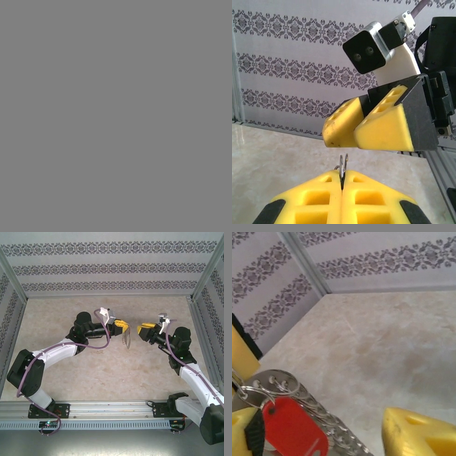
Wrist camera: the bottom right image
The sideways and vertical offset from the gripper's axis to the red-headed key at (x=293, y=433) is 1cm to the left and 4cm down.
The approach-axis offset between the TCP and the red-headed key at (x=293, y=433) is 3cm.
